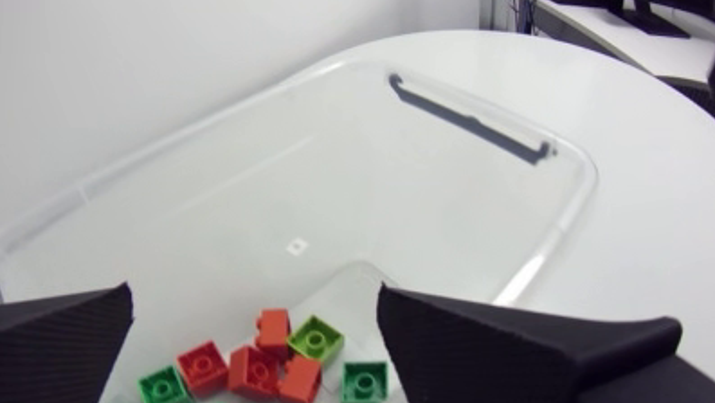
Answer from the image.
[INFO] depth of the point at (215,170): 232 millimetres.
[INFO] distance the point at (184,119) to the point at (247,373): 410 millimetres.
[INFO] lens-to-point at (512,211) distance: 240 millimetres.
[INFO] distance from camera to the point at (247,373): 257 millimetres.
[INFO] depth diff the point at (184,119) - the point at (314,297): 202 millimetres.
[INFO] the point at (512,211)–the point at (164,40) distance: 464 millimetres.
[INFO] the point at (45,319) → the point at (314,297) length: 292 millimetres.
